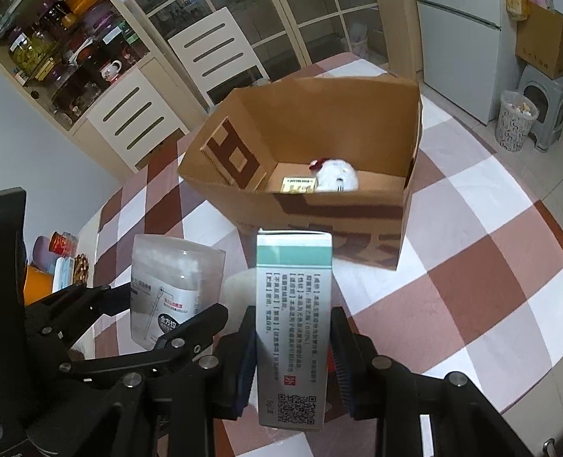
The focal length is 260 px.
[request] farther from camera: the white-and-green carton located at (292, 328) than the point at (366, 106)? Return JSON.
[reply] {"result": false}
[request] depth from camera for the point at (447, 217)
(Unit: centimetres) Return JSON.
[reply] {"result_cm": 28.5}
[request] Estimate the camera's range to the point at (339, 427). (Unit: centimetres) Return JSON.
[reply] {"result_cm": 21.9}
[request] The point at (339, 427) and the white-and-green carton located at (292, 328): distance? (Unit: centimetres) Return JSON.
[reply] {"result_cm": 22.7}
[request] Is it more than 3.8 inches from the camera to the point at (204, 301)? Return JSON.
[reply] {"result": true}
